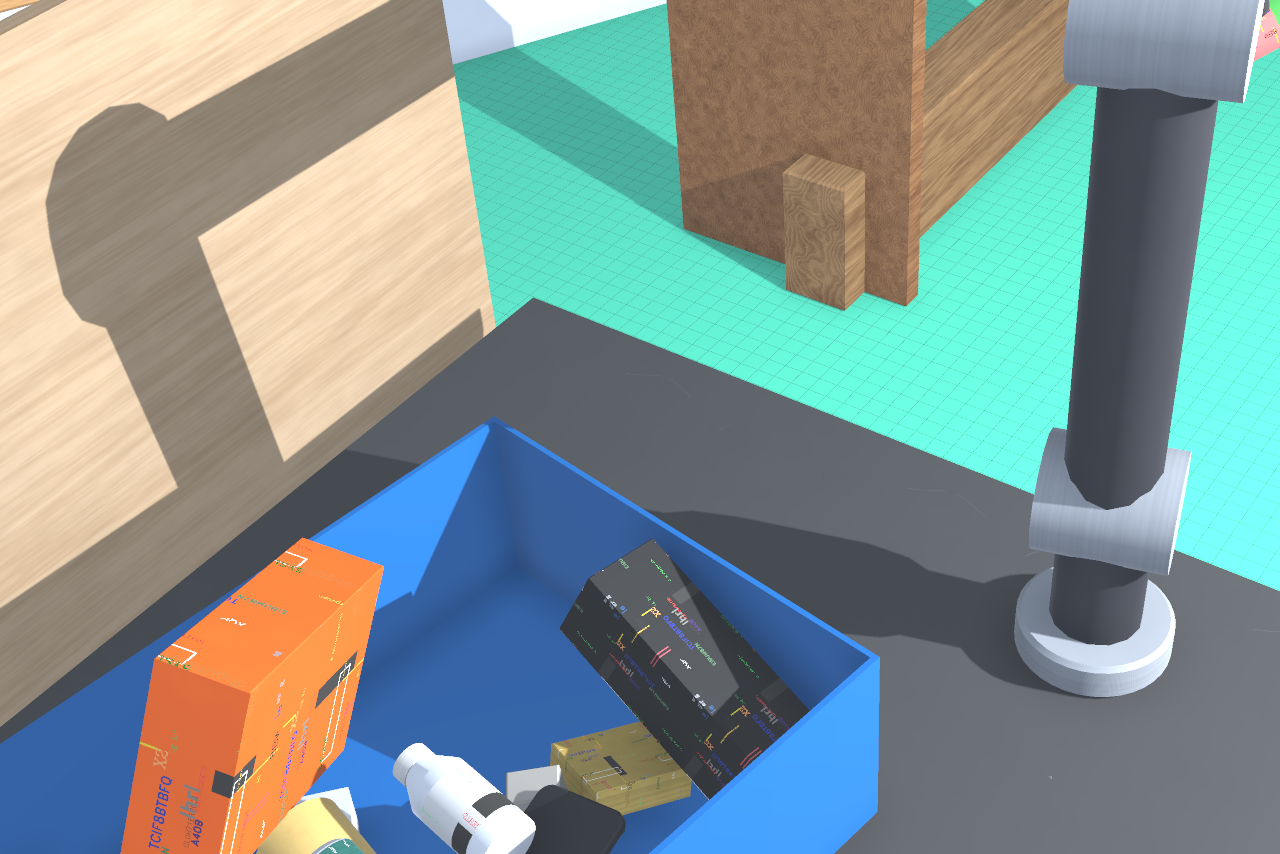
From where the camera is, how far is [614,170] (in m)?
3.20

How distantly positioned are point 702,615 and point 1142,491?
1.080ft

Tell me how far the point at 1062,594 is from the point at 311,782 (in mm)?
585

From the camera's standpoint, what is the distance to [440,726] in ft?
4.59

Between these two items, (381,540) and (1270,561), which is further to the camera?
(1270,561)

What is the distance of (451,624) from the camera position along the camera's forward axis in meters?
1.48

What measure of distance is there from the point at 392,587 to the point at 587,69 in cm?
224.6

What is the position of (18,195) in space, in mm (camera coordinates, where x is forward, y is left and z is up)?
(1365, 483, 180)

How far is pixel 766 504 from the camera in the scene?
5.153ft

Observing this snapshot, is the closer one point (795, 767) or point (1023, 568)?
point (795, 767)

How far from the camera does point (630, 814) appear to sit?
51.90 inches

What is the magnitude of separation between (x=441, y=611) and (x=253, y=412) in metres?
0.32

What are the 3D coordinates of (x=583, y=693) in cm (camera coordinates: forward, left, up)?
(141.3, 4.5, -21.5)

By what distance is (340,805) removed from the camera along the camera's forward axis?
129.3 cm

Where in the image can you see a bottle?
(462, 804)

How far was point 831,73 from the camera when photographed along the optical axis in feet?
8.65

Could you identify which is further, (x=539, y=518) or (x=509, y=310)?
(x=509, y=310)

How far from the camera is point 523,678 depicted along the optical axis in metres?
1.43
